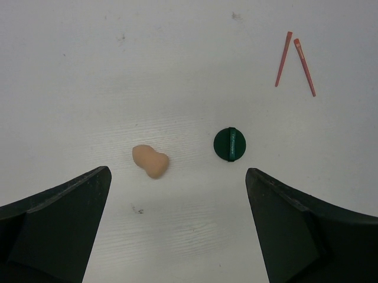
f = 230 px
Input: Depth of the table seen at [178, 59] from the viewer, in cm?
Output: 37.1 centimeters.
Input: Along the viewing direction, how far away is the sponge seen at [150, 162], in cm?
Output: 31.7 centimeters.
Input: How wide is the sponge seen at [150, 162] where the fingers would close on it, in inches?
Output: 1.2 inches.
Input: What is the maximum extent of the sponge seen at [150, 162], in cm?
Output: 5.6 centimeters.
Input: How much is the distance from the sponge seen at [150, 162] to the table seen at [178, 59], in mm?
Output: 174 millimeters.
